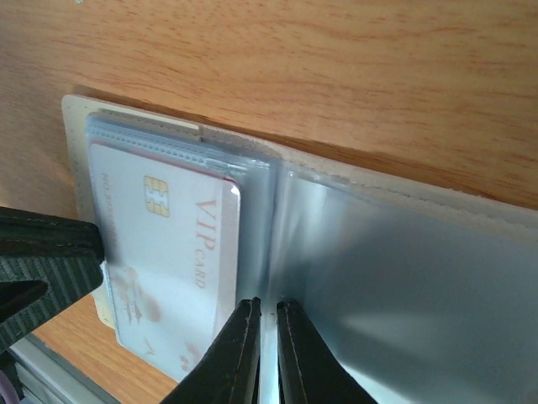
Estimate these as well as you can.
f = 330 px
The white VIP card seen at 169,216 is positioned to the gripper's left.
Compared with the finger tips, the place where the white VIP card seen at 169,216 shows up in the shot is higher.
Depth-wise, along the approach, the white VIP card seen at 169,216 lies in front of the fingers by 0.011m.
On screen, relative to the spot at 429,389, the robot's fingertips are higher.
